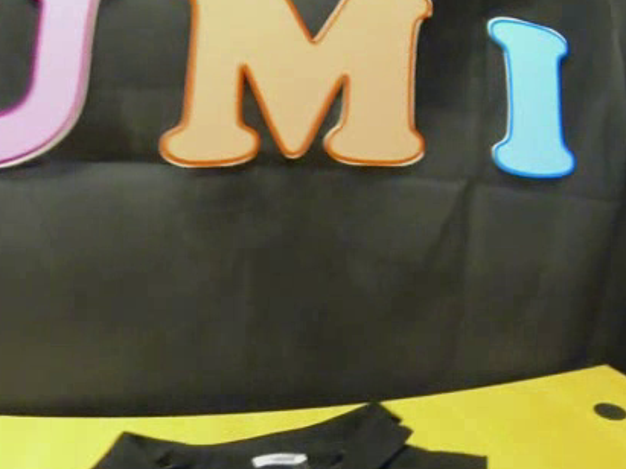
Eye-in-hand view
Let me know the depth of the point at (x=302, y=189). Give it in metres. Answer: approximately 0.555m
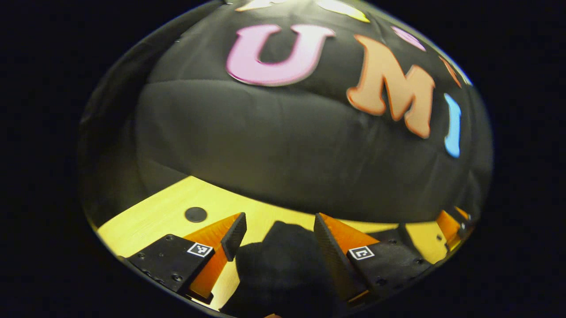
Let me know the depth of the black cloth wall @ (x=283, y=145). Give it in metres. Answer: approximately 0.332m
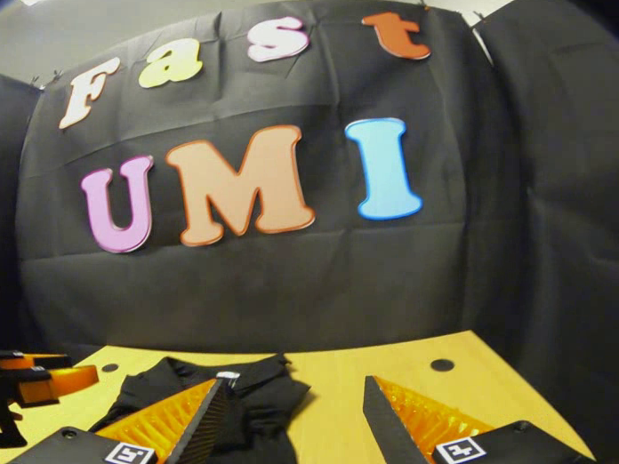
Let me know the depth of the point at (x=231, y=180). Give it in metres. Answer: approximately 0.755m
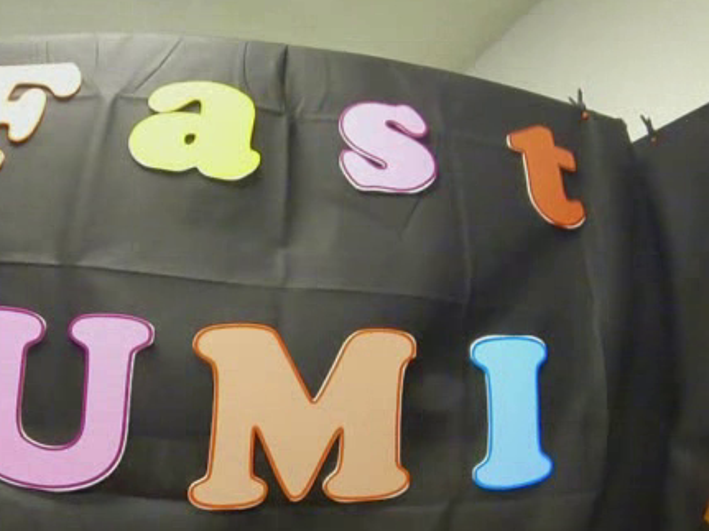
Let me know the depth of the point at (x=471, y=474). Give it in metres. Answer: approximately 0.721m
